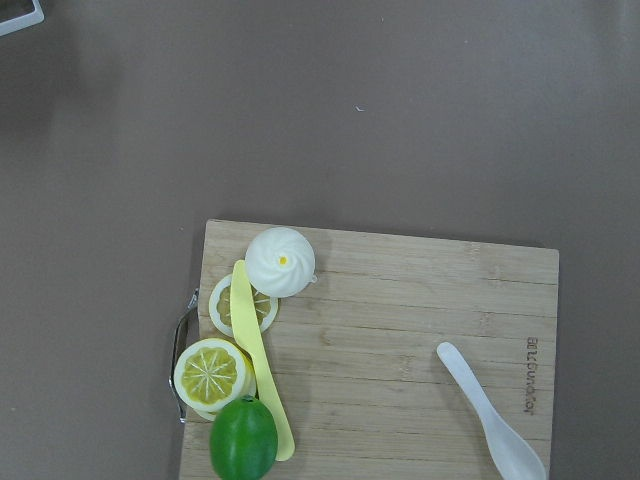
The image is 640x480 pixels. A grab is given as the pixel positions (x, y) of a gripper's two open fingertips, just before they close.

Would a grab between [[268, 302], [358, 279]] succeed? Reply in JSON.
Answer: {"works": false, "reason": "slips"}

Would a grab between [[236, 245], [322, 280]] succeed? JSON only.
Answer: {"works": true}

